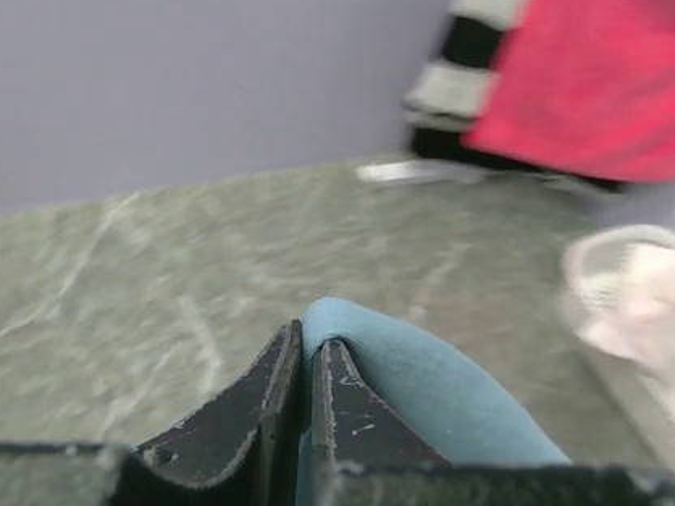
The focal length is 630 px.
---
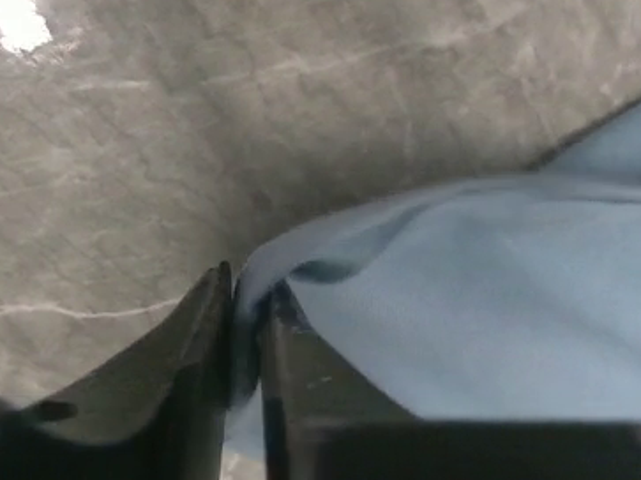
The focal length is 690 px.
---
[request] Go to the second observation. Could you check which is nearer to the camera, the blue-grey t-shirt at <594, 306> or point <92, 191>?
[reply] point <92, 191>
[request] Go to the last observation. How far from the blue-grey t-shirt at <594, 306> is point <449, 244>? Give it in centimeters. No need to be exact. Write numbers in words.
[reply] six centimetres
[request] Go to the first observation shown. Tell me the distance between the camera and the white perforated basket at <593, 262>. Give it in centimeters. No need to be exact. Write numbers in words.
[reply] eighty-seven centimetres
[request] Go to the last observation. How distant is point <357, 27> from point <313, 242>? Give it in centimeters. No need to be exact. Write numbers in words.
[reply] six centimetres
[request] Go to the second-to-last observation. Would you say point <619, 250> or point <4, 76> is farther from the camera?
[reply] point <619, 250>
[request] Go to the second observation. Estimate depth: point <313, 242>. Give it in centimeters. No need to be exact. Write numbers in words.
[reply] nineteen centimetres
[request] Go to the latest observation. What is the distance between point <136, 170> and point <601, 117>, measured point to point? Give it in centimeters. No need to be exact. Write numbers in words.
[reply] fourteen centimetres
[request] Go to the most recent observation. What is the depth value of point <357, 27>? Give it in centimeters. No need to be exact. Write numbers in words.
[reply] eighteen centimetres
